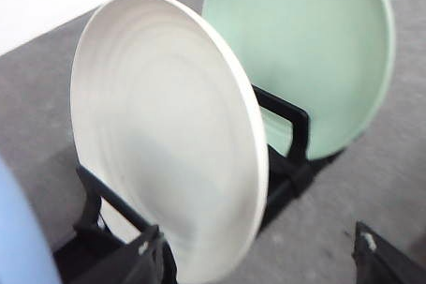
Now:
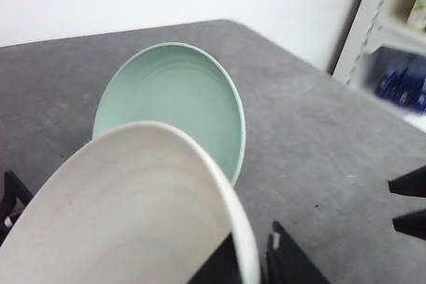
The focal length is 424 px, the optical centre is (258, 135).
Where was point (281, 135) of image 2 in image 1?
[405, 14]
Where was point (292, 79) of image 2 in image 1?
out of view
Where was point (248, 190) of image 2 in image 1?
[390, 85]
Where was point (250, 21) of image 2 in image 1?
out of view
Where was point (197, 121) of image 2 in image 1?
[318, 14]
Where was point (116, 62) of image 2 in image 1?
out of view
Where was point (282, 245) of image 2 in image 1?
on the gripper
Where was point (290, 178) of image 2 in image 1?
out of view
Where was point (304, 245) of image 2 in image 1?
out of view
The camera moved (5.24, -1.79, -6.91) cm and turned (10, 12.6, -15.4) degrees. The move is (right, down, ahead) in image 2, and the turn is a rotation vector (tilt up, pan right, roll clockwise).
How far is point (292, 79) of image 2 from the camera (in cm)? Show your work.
Match in image 1: out of view, so can't triangulate
Depth by eye ~ 89.4 cm
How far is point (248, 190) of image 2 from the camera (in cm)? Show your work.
Match in image 1: (390, 85)
Lens distortion: small
Corrected for the turn = (390, 85) rotated by (-10, -12.6, 15.4) degrees = (292, 182)
Disparity in x = 292 - 248 = 44 px
Pixels from centre = 292 - 258 = 34 px
Depth = (focal length * move right - pixels from centre * move ahead) / disparity = (424 * 5.24 - 34 * (-6.91)) / 44 = (2221.76 - (-234.94)) / 44 = 2456.7 / 44 = 55.8 cm
